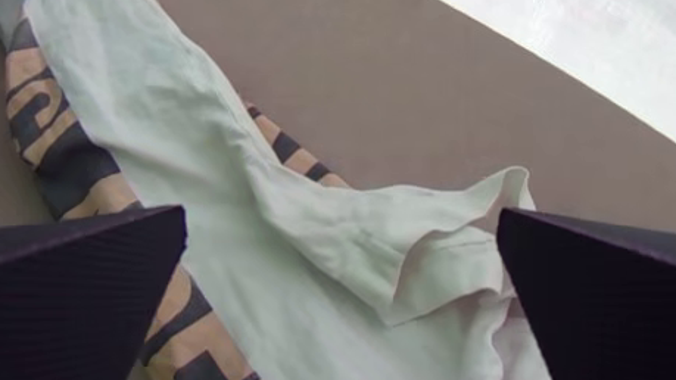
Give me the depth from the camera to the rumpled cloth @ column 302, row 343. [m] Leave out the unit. 0.260
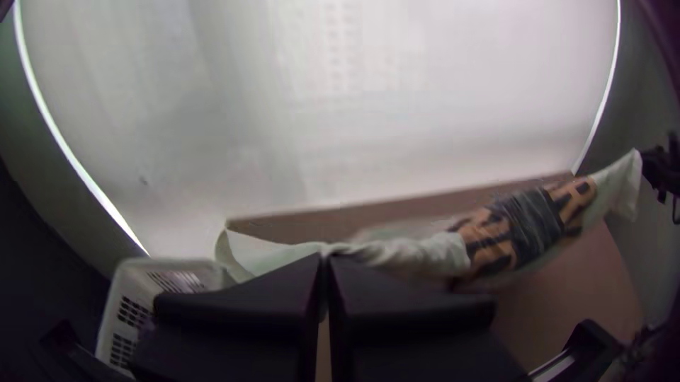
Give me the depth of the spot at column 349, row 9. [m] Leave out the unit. 0.319
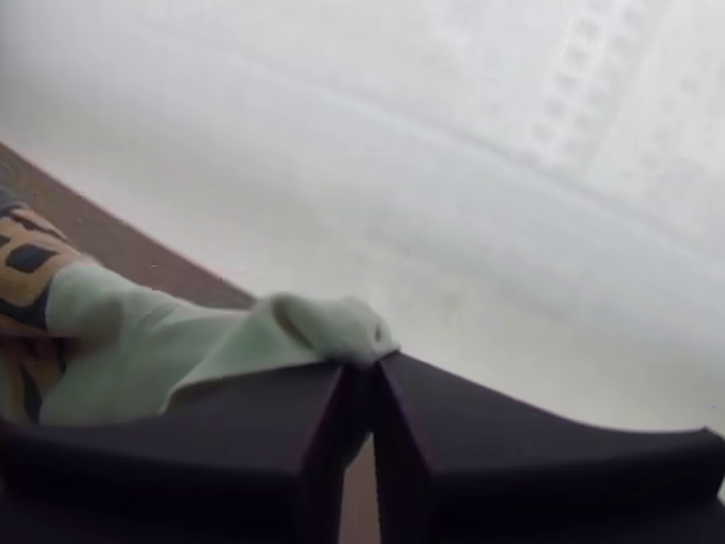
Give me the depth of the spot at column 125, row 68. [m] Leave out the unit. 0.580
